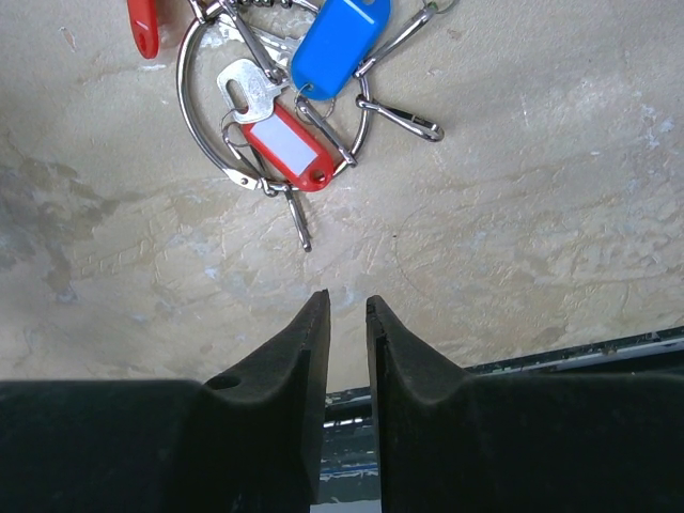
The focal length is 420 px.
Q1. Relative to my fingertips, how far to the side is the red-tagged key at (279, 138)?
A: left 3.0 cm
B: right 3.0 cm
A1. A

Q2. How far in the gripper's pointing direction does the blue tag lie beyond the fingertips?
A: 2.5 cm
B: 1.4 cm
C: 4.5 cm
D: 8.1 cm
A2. D

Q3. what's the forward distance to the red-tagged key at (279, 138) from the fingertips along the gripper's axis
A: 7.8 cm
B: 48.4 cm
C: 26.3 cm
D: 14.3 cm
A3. A

